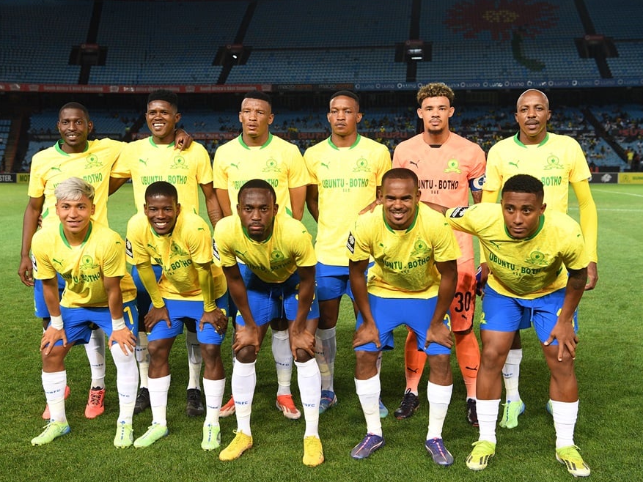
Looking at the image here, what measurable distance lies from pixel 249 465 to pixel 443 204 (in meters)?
2.48

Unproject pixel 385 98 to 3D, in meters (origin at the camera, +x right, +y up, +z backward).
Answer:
(5.09, 11.39, -44.39)

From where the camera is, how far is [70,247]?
4.02 metres

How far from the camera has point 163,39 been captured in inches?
1846

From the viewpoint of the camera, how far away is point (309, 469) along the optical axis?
362 centimetres

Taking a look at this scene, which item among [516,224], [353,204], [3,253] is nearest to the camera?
[516,224]

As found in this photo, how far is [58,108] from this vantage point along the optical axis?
145 ft

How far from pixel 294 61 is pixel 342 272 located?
139ft

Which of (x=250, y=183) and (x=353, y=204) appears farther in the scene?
(x=353, y=204)

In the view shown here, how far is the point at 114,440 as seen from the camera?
13.1 feet

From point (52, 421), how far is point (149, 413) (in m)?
0.73

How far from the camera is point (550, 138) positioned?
14.0 feet

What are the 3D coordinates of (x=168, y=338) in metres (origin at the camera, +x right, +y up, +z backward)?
(-1.13, -0.72, -4.09)

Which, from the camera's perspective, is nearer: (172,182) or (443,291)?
(443,291)

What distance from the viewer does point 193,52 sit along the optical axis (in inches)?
1790

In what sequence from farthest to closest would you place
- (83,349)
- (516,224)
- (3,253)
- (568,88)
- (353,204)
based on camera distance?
(568,88)
(3,253)
(83,349)
(353,204)
(516,224)

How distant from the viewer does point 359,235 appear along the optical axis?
3768 mm

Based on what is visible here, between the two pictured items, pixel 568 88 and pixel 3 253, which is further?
pixel 568 88

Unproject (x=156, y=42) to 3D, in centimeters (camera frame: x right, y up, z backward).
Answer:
(-1392, 1673, -4659)

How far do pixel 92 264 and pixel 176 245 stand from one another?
0.61 meters

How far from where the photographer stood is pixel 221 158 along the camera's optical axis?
463 cm

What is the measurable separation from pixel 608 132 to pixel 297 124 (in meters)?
22.4

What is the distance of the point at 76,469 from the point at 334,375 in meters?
2.51
